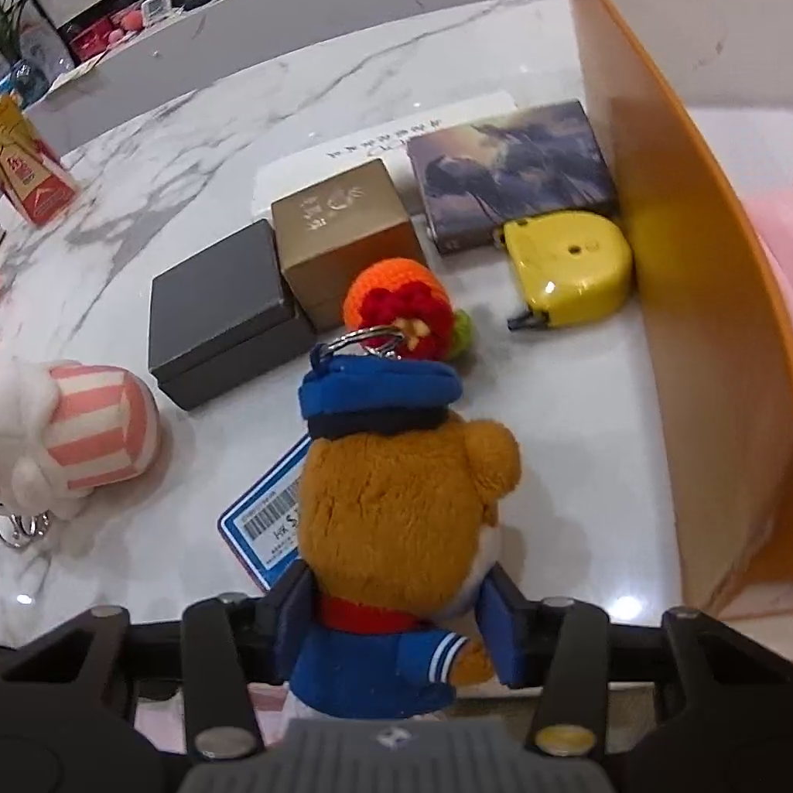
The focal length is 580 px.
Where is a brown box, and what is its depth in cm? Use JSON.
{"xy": [349, 220], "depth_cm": 22.4}
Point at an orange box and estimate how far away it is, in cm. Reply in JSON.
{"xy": [740, 67], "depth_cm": 23.2}
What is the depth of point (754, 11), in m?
0.199
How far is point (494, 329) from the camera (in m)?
0.229
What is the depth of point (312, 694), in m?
0.119
